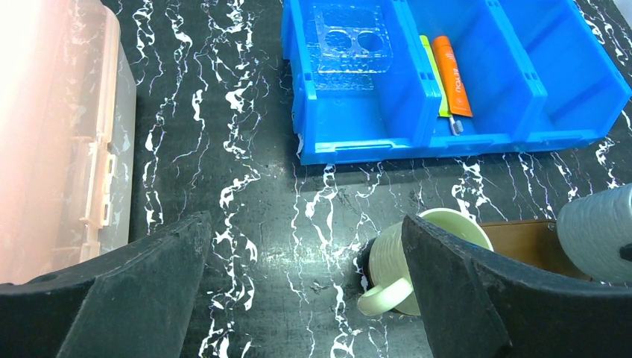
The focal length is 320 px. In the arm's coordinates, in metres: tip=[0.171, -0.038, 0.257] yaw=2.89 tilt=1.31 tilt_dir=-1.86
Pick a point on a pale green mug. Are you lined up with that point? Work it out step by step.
Pale green mug: pixel (391, 294)
Spot straight below the gripper: (272, 285)
Error right in the image: about 0.100 m
Error up in the image: about -0.018 m
Image right, in the arm's axes = (cos(yaw), sin(yaw)) = (cos(2.89), sin(2.89)) = (-0.969, 0.249)
Image up, in the arm's axes = (-sin(yaw), cos(yaw)) = (-0.249, -0.969)
Move = error right * image right + error up * image up = 0.100 * (-0.969, 0.249) + (-0.018) * (-0.249, -0.969) = (-0.092, 0.042) m
Target = tip + move = (0.171, -0.038) + (-0.092, 0.042) = (0.079, 0.004) m
Distance to move = sqrt((-0.092)^2 + 0.042^2) = 0.101 m
Lined up (within 0.02 m)? 0.101 >= 0.02, so no
